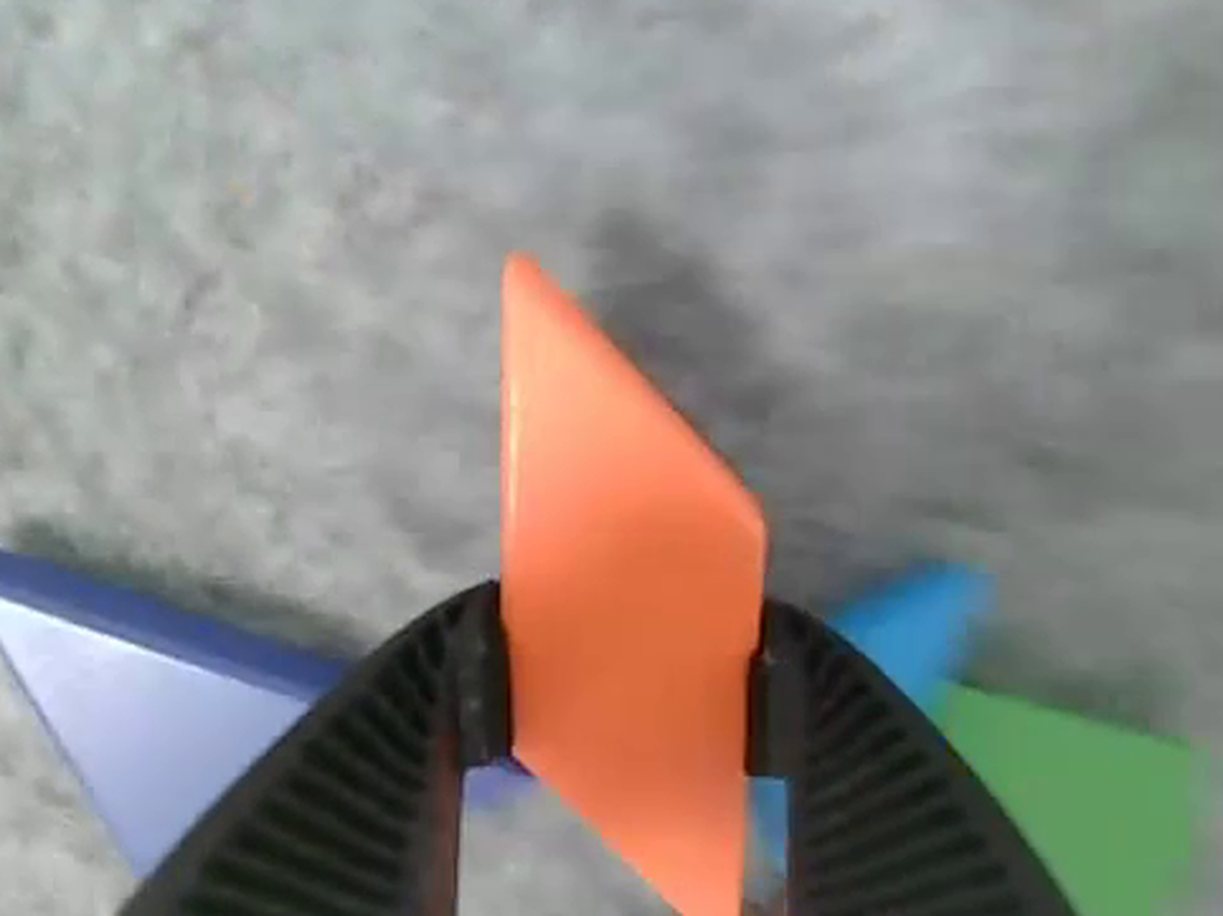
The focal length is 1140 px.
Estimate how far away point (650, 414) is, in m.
0.10
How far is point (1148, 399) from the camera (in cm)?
13.0
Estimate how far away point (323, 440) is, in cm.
12.5
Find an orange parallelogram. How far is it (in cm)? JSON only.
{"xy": [625, 655], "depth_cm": 10.9}
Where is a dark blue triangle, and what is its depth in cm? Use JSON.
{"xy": [130, 691], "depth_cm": 12.1}
